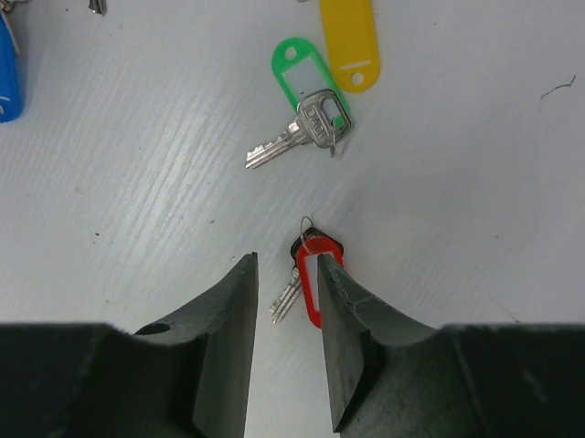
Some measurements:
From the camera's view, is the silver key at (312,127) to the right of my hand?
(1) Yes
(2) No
1
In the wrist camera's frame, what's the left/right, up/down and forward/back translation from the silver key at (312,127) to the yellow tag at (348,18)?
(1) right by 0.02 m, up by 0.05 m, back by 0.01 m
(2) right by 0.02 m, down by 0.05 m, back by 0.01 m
1
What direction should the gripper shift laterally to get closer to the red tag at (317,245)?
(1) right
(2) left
1
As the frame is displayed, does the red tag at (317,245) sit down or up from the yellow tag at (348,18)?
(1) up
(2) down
2
